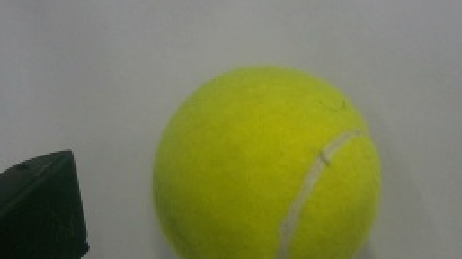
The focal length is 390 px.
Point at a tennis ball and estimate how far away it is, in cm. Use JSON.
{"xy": [268, 169], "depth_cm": 8.7}
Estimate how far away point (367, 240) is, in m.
0.147
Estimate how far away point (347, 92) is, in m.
0.163
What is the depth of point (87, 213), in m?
0.151
